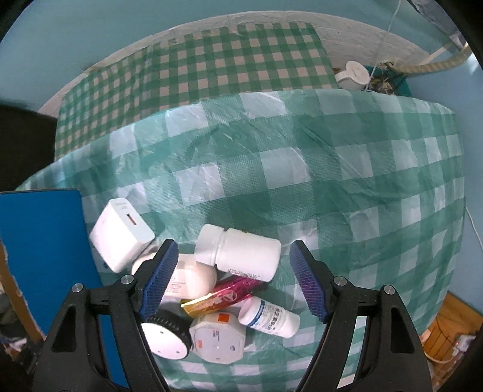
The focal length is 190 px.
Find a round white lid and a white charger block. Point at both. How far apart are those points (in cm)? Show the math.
Round white lid: pixel (210, 234), depth ≈ 12.4 cm
White charger block: pixel (119, 236), depth ≈ 13.0 cm
Difference in the image plane ≈ 7.8 cm
Depth difference = 13.0 − 12.4 = 0.6 cm
Distance = √(difference in the image plane² + depth difference²) = √(7.8² + 0.6²) = 7.8 cm
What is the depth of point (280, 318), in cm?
12.5
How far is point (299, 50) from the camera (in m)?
0.429
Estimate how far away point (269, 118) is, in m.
0.139
